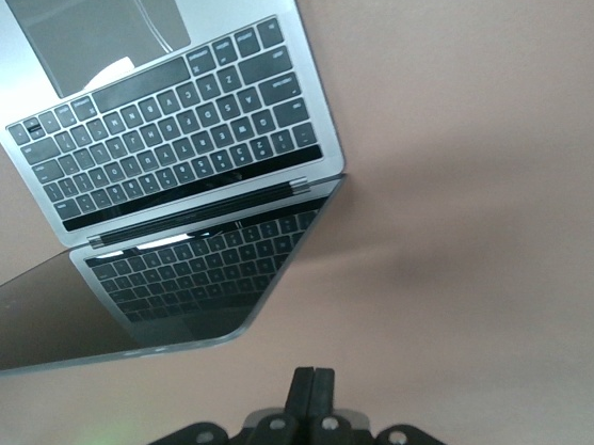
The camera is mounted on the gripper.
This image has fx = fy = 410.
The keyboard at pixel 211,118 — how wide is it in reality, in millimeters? 102
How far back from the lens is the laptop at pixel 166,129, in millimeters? 335
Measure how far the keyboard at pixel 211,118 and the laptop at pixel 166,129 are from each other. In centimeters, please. 4.2
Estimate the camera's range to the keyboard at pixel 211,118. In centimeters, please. 32.4
